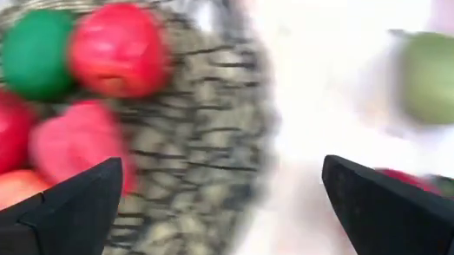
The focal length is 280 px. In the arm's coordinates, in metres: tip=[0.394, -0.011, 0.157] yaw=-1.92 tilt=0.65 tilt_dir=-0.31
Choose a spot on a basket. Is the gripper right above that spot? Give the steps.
Basket: pixel (203, 178)
Where the gripper would land: (214, 191)
Offset right in the image: about -0.010 m
Offset up in the image: about 0.012 m
Image right, in the arm's axes = (cos(yaw), sin(yaw)) = (cos(-1.92), sin(-1.92)) = (-0.342, -0.940)
Image up, in the arm's axes = (-sin(yaw), cos(yaw)) = (0.940, -0.342)
Move = offset right * image right + offset up * image up = -0.010 * (-0.342, -0.940) + 0.012 * (0.940, -0.342) = (0.015, 0.005) m
Goal = tip + move = (0.394, -0.011) + (0.015, 0.005) = (0.409, -0.006) m
Length of the move = sqrt(0.015^2 + 0.005^2) = 0.016 m
Lined up (within 0.02 m)? 0.016 < 0.02, so yes
